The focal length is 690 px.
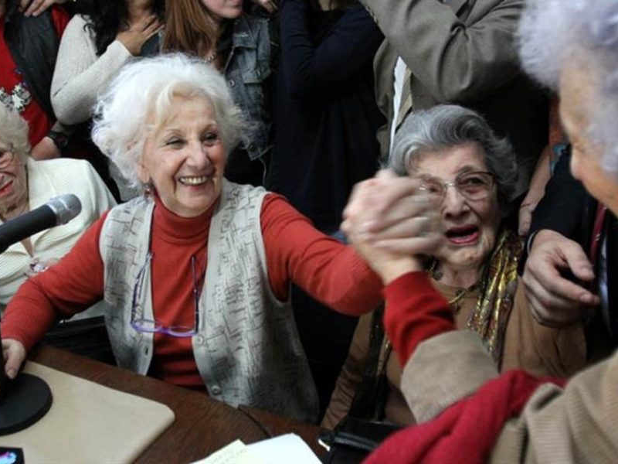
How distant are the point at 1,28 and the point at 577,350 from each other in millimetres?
2609

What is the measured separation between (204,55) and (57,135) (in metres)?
0.79

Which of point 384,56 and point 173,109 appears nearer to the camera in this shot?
point 173,109

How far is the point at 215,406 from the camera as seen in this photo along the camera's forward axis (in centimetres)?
153

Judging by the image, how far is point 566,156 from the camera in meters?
1.77

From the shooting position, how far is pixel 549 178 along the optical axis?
200 centimetres

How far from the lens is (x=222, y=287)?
183 cm

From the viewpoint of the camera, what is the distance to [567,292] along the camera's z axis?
1.38 m

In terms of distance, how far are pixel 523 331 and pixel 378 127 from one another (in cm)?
104

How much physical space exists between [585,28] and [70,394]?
1.32 meters

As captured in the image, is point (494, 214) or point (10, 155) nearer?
point (494, 214)

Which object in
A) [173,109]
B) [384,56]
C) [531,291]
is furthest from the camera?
[384,56]

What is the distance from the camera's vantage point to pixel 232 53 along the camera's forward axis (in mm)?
2589

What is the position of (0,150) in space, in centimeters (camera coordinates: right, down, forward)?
(-106, -28, 233)

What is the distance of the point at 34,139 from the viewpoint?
2.97 meters

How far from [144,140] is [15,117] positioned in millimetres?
844

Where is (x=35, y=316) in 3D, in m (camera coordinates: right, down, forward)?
(-0.74, 0.23, 1.84)

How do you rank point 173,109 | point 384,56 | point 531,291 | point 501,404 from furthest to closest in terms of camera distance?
point 384,56 → point 173,109 → point 531,291 → point 501,404

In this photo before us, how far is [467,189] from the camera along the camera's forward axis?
184 centimetres

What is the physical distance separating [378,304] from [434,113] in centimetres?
60

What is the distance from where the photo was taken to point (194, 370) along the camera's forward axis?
190 cm

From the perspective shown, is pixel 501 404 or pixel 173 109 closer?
pixel 501 404

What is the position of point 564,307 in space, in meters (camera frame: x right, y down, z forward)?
(0.51, 0.15, 1.42)
